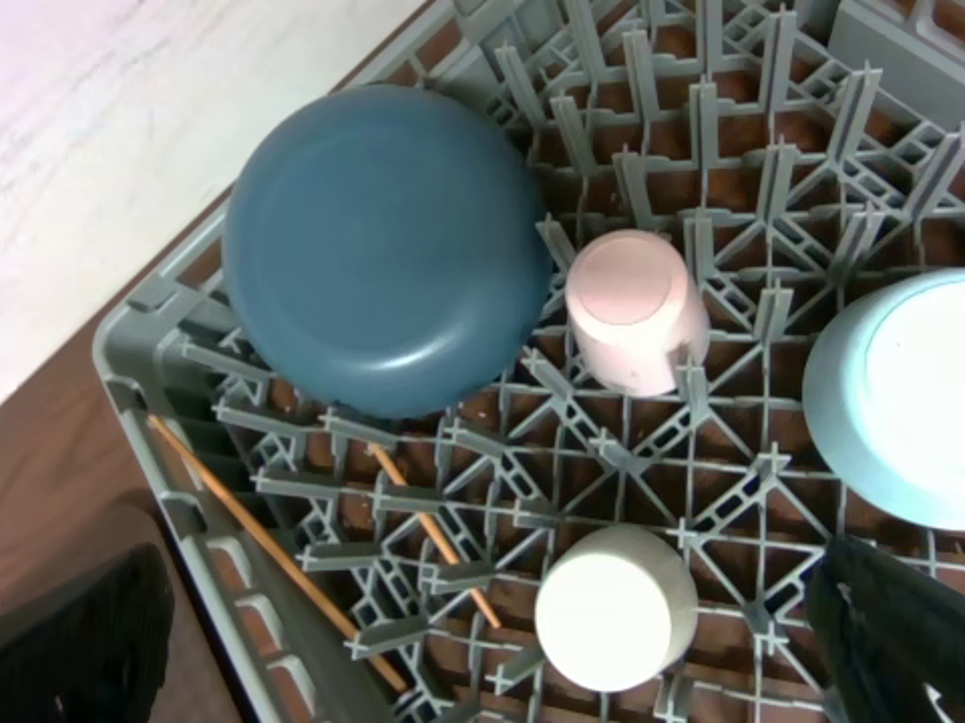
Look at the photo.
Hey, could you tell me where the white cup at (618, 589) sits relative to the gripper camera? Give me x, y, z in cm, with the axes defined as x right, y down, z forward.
(5.8, 9.7, 27.3)
